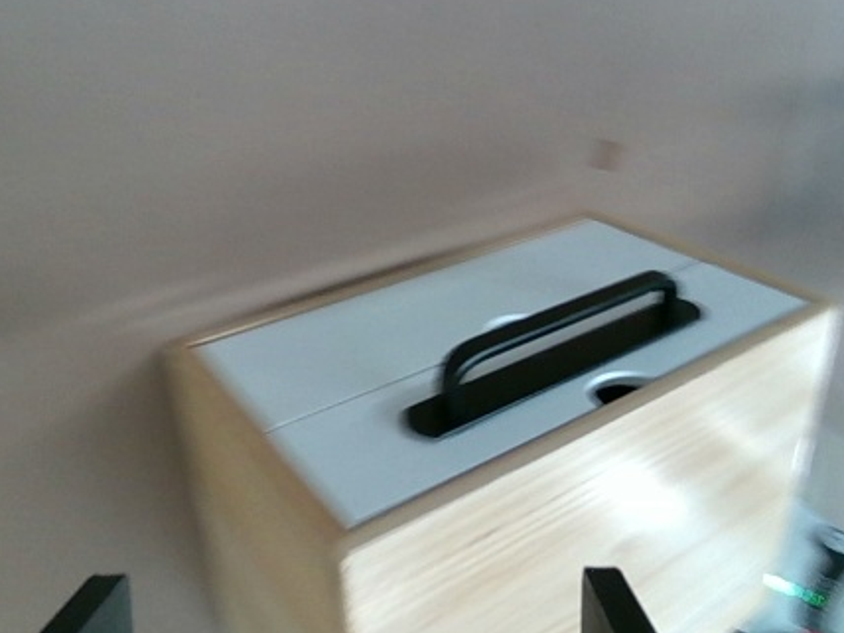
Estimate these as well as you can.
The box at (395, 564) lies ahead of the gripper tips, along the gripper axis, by 13.0 centimetres.
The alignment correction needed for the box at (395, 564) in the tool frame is 0.5 centimetres right and 5.4 centimetres down.
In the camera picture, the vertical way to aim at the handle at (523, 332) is up.
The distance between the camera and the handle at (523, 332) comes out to 37.0 centimetres.
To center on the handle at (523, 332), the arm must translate right.
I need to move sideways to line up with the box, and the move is 0.5 centimetres right.
